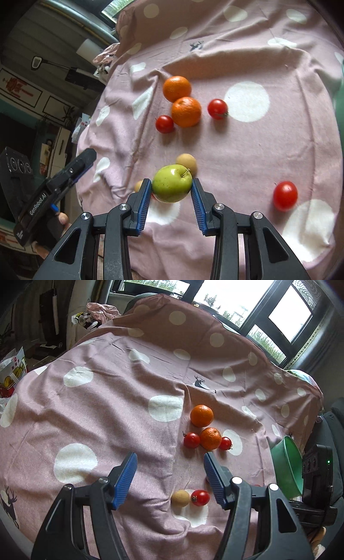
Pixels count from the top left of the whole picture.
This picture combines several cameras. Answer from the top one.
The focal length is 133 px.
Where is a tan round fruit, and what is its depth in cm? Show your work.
Position in the image: (189, 162)
Edges: (179, 155), (197, 170)
Apparent size = sqrt((197 - 179)**2 + (170 - 155)**2) = 23 px
Real size ~ 2.9 cm
Distance from the camera = focal length * real size / apparent size = 133 * 2.9 / 23 = 16.8 cm
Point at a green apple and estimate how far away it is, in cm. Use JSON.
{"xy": [172, 186], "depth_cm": 11.1}
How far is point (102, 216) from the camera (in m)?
0.07
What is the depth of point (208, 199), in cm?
9.0
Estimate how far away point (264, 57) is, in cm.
12.9
